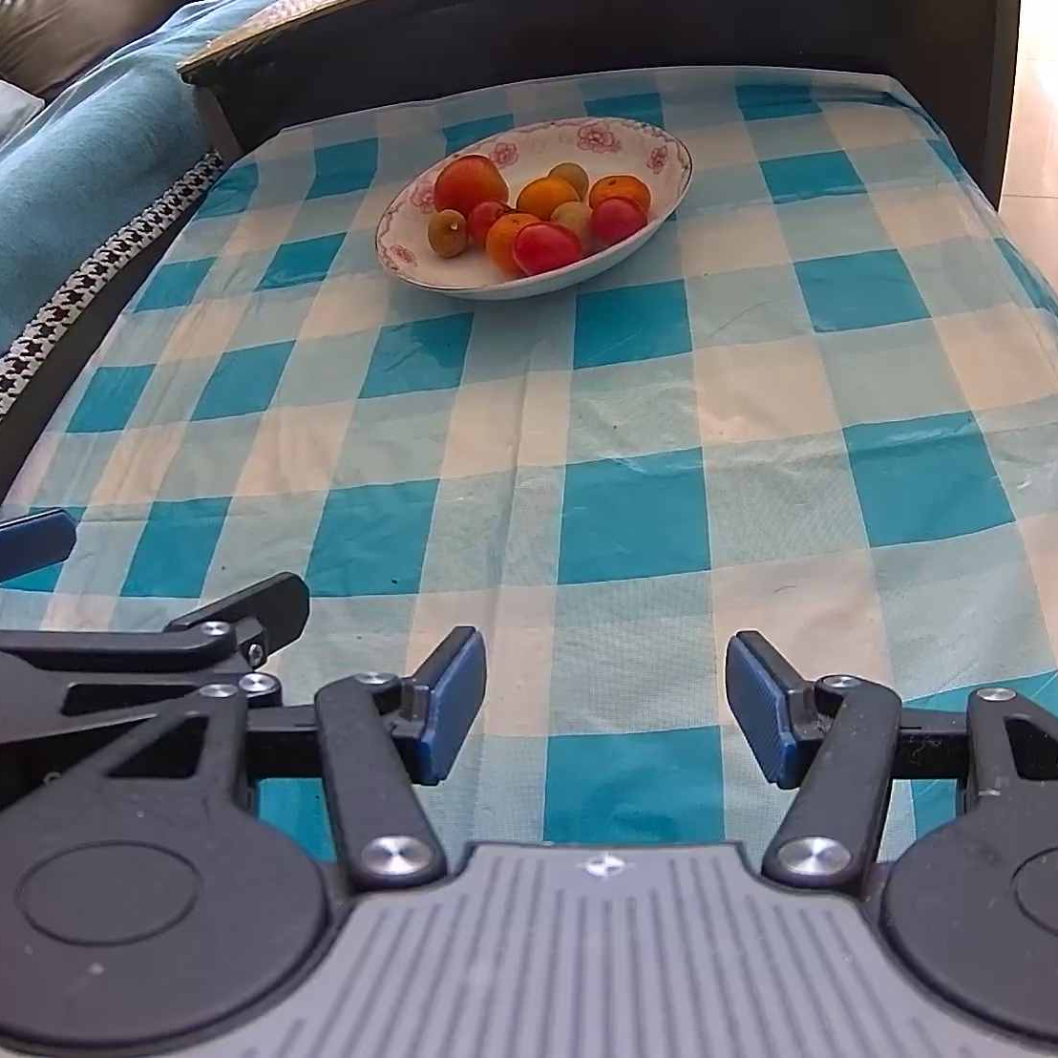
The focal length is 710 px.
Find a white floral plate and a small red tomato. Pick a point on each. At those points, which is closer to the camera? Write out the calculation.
White floral plate: pixel (604, 146), depth ~ 41.8 cm
Small red tomato: pixel (546, 245), depth ~ 32.9 cm
Comparison: 32.9 < 41.8
Closer: small red tomato
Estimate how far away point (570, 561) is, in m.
0.262
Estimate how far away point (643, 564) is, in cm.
25.4
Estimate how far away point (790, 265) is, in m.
0.338
